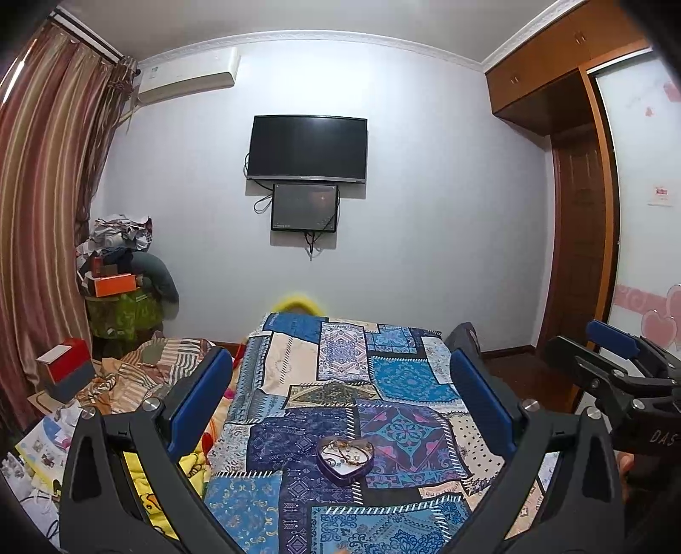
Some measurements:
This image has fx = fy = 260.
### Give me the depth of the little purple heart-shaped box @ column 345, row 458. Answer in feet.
1.2 feet

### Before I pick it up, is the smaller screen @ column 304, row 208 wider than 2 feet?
no

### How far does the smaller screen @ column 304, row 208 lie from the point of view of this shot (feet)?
4.9 feet

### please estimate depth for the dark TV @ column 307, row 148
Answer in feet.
4.7 feet

